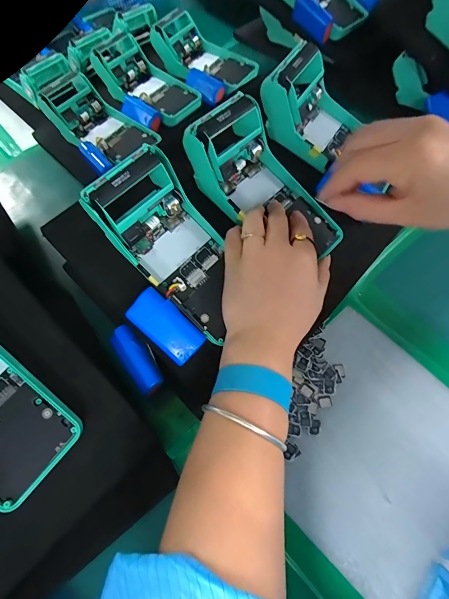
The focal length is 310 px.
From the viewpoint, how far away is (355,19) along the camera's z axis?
0.496 metres

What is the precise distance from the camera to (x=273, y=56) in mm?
592

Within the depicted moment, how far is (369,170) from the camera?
21.7 centimetres

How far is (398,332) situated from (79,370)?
0.325 meters

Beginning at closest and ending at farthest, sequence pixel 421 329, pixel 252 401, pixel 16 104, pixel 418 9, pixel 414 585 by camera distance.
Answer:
pixel 252 401 → pixel 414 585 → pixel 421 329 → pixel 418 9 → pixel 16 104

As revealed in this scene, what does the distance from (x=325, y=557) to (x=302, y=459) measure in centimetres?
7.3

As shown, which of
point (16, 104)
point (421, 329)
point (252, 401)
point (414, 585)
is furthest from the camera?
point (16, 104)

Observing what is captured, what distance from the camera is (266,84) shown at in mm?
311

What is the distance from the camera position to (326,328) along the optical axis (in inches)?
13.56

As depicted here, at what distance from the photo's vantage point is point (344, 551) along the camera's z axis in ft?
0.853

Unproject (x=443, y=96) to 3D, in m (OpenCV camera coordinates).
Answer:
(0.295, -0.272, 0.422)

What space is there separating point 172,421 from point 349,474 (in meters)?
0.168

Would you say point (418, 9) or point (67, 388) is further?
point (418, 9)

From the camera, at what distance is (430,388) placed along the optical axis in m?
0.310

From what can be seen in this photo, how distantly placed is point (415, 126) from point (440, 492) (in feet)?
0.967

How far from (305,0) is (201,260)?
45.7 cm

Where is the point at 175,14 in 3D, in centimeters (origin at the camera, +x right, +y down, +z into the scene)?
(-8.0, -46.8, 51.6)

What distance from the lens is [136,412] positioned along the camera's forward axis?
10.84 inches

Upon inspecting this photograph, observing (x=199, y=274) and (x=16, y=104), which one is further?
(x=16, y=104)

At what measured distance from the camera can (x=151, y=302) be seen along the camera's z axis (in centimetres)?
26.9

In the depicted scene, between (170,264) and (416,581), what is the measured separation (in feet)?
1.077

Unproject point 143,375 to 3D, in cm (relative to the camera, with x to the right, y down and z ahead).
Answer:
(-7.4, 7.0, 28.8)
